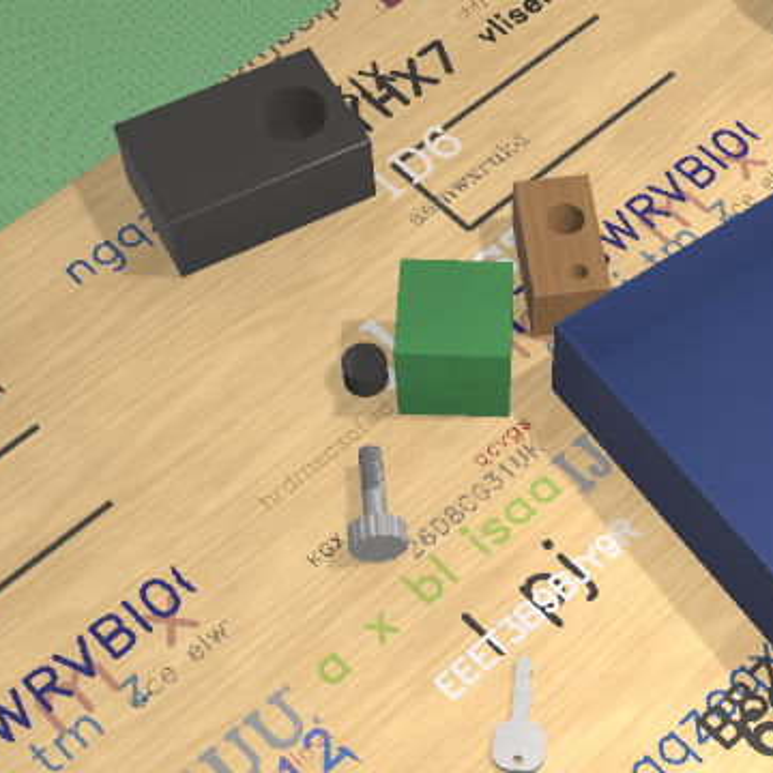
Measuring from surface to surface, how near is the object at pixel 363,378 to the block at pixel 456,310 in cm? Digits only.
0.5
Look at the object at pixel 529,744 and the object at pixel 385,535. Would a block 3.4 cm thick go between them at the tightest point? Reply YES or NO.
YES
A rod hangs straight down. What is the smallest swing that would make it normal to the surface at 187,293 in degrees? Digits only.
0
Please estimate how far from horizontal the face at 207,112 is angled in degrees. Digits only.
0
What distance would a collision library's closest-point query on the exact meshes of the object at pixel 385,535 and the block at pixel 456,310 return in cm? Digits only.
2.5
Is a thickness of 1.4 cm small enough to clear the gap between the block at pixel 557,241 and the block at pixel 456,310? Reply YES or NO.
NO
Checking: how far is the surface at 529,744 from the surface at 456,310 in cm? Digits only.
17.8
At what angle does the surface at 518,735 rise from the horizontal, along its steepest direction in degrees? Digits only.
0
